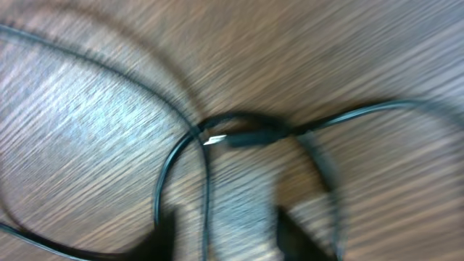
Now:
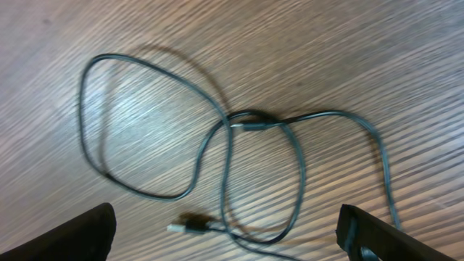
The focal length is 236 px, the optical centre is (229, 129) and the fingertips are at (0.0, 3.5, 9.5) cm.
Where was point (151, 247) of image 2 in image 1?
out of view
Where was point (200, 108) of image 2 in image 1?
[148, 114]
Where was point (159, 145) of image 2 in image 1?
[92, 179]
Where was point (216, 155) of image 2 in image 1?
[187, 191]
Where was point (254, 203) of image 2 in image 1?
[258, 259]
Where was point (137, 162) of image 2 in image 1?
[62, 207]
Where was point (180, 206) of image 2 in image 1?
out of view
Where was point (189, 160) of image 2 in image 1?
[143, 201]
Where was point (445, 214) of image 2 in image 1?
out of view
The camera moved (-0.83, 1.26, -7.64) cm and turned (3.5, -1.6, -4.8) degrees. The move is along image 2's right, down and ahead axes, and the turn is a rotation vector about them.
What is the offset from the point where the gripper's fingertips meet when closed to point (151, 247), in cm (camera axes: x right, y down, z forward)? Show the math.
Match in image 1: out of view, so can't triangulate
Depth: about 21.4 cm
Right of the camera = (x - centre x) * depth / focal length = (151 - 229) * 21.4 / 236 = -7.1 cm
Down from the camera = (y - centre y) * depth / focal length = (247 - 129) * 21.4 / 236 = 10.7 cm
From the fingertips = (right, down, depth) - fingertips = (-7.1, 10.7, 21.4) - (0.0, 3.5, 9.5) = (-7.1, 7.2, 11.9) cm
Would closing now pinch that exact spot? no
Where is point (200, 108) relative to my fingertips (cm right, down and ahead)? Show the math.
Match in image 1: (148, 114)
Lens distortion: small
With the camera's turn undone = (148, 114) rotated by (-3.5, 1.6, 4.8) degrees = (156, 122)
Disparity in x = 156 - 200 = -44 px
Pixels from centre = 156 - 229 = -73 px
Depth = (focal length * move right - pixels from centre * move ahead) / disparity = (236 * (-0.83) - (-73) * (-7.64)) / (-44) = (-195.88 - 557.72) / (-44) = -753.6 / (-44) = 17.1 cm
Right of the camera = (x - centre x) * depth / focal length = (200 - 229) * 17.1 / 236 = -2.1 cm
Down from the camera = (y - centre y) * depth / focal length = (108 - 129) * 17.1 / 236 = -1.5 cm
From the fingertips = (right, down, depth) - fingertips = (-2.1, -1.5, 17.1) - (0.0, 3.5, 9.5) = (-2.1, -5.0, 7.6) cm
Would closing now pinch that exact spot? no
